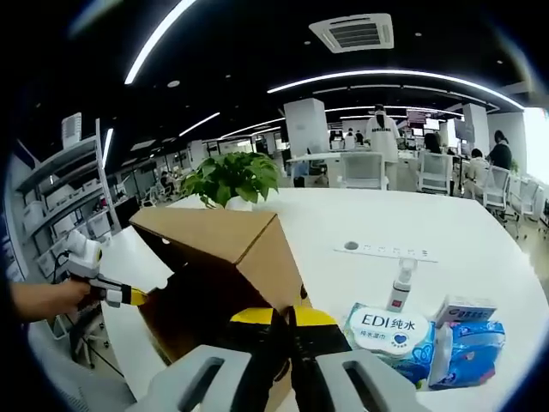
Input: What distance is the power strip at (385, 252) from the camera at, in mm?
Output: Roughly 411 mm
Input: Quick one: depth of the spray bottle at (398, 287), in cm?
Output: Roughly 21 cm
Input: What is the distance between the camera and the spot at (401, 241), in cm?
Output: Roughly 44 cm
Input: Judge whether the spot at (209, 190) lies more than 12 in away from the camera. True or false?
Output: True
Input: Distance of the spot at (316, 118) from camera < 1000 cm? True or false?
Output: True
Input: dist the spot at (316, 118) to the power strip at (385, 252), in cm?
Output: Roughly 529 cm
